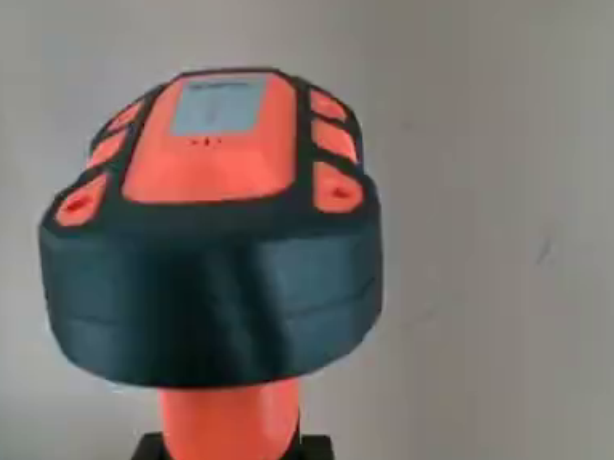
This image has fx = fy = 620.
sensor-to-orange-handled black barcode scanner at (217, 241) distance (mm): 102
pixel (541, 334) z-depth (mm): 355
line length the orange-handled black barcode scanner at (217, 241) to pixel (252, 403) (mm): 40
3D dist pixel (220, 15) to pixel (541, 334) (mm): 250
